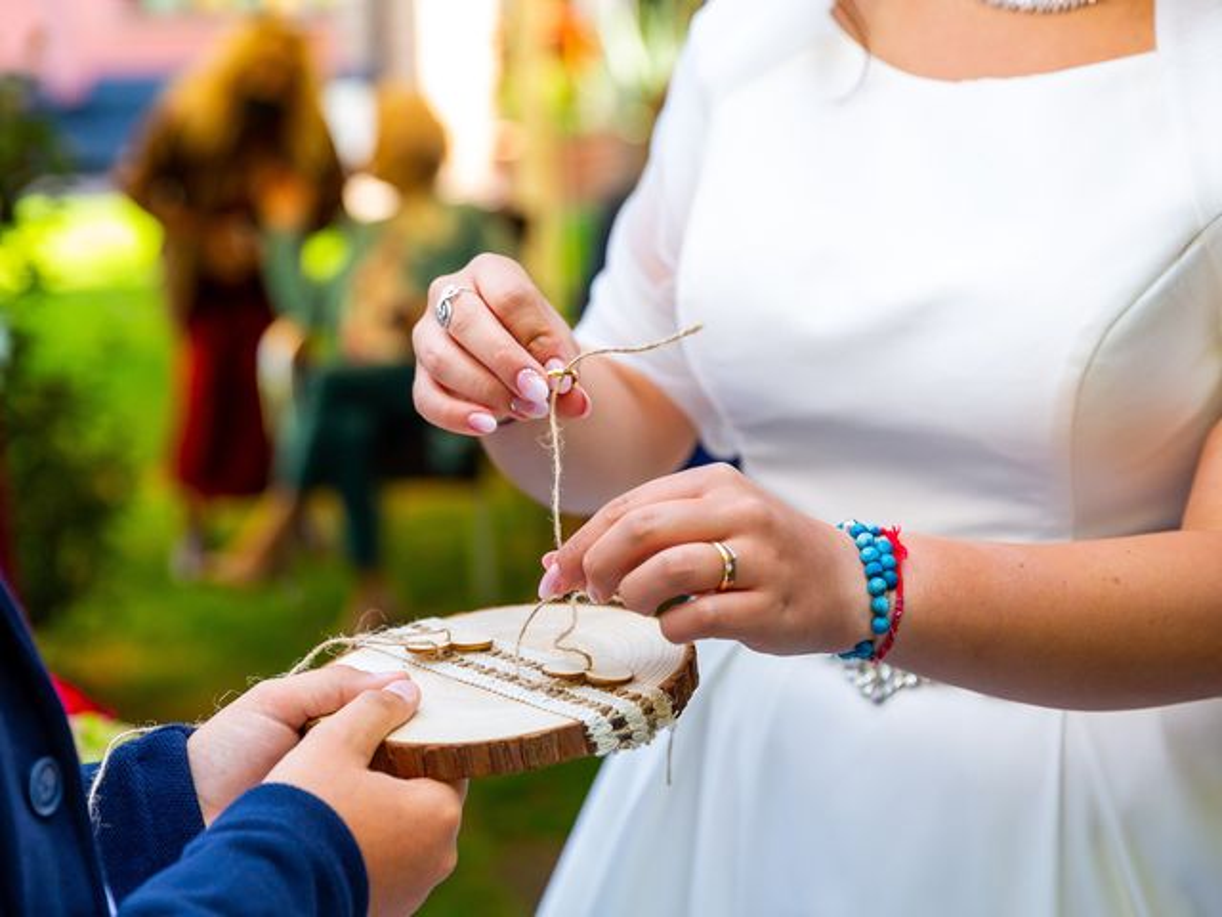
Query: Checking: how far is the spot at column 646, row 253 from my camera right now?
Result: Around 1.53 metres
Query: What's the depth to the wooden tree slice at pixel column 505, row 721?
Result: Around 1.19 metres
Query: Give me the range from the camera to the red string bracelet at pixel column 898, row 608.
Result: Around 1.19 metres
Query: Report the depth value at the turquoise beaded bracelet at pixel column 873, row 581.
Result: Around 1.18 metres
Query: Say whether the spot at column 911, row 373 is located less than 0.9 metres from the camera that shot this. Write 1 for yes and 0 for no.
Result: 0
